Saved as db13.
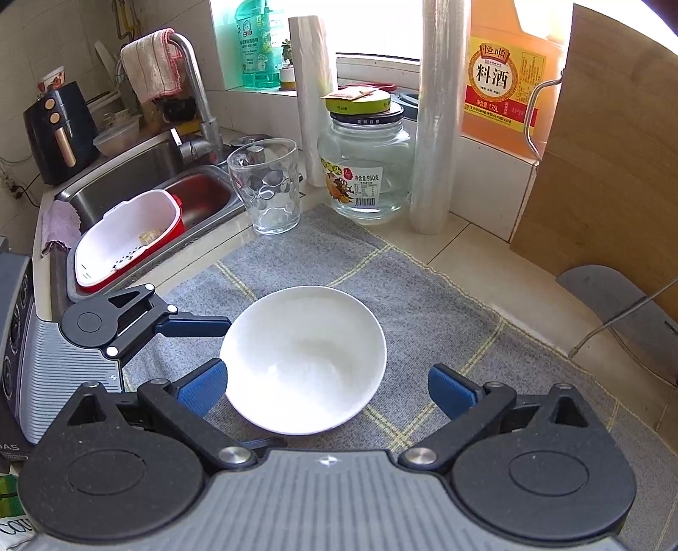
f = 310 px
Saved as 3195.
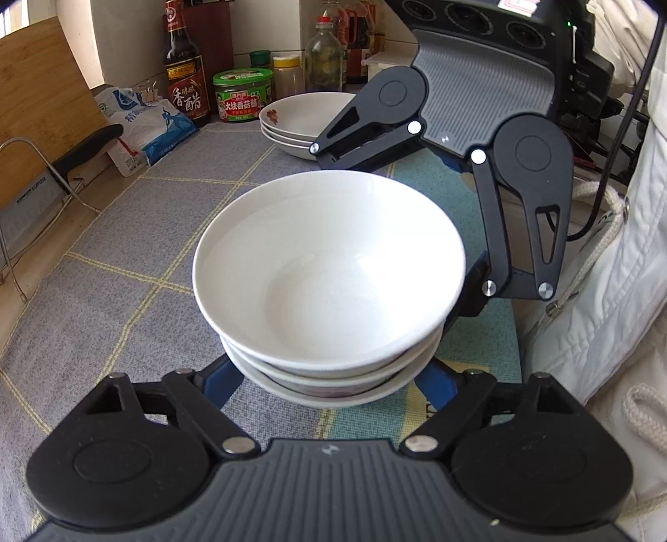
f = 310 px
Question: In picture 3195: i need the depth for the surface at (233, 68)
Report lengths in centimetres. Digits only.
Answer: 50.7

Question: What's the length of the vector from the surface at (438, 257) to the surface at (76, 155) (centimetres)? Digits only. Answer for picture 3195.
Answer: 39.0

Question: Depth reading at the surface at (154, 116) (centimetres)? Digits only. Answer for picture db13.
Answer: 77.3

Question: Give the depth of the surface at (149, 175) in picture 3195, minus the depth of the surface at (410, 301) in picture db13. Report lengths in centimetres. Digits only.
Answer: 5.8

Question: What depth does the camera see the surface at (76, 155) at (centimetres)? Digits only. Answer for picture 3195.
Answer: 25.3

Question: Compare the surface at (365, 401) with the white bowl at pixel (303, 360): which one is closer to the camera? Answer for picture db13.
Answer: surface at (365, 401)

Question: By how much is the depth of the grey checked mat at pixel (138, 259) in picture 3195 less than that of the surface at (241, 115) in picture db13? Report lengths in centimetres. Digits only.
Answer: 37.7

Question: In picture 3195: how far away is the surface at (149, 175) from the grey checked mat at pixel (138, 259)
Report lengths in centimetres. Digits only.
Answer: 16.8

